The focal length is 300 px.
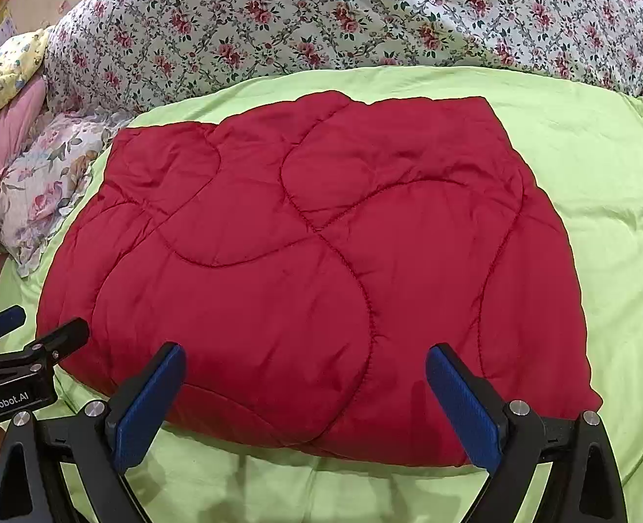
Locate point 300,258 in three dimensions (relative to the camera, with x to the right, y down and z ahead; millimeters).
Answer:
(-12, -2, 171)

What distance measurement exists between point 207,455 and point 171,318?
0.130 meters

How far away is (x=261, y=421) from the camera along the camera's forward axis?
0.148 m

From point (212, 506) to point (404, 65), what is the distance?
2.141 ft

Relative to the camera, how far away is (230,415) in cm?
15.2

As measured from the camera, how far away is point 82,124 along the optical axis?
0.477 m

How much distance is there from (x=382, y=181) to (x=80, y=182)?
24.31 inches

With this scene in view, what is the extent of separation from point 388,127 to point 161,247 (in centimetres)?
19.5

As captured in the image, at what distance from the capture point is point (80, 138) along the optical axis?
1.502 feet

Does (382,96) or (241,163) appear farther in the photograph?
(382,96)

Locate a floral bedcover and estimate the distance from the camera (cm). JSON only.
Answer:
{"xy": [347, 7], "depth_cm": 35.5}

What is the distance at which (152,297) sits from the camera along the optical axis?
173 mm

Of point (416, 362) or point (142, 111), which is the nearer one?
point (416, 362)

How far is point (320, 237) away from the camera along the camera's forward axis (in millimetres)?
178

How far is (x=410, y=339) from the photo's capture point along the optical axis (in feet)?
0.473

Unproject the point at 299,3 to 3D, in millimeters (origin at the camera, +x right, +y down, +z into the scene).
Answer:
(-29, -421, 359)

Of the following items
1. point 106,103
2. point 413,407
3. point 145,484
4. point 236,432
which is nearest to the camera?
point 413,407

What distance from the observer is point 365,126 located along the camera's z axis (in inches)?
8.85
